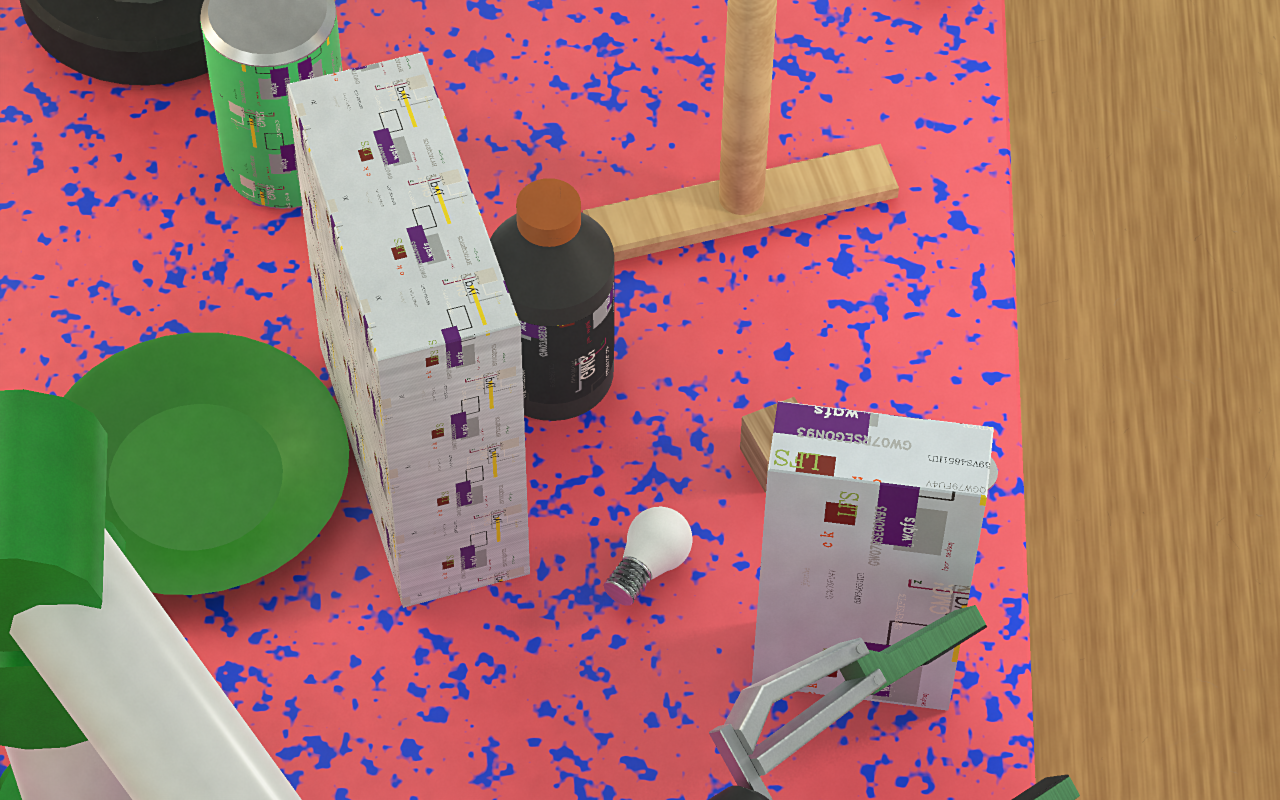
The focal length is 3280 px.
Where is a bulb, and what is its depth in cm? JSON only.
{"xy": [649, 552], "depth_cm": 154.1}
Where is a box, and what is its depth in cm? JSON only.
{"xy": [414, 327], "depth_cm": 138.9}
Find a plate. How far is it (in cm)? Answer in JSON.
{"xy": [214, 457], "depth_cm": 159.4}
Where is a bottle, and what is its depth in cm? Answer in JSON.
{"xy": [559, 299], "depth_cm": 153.2}
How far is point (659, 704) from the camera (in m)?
1.525
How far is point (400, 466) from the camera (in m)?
1.452
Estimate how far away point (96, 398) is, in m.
1.600
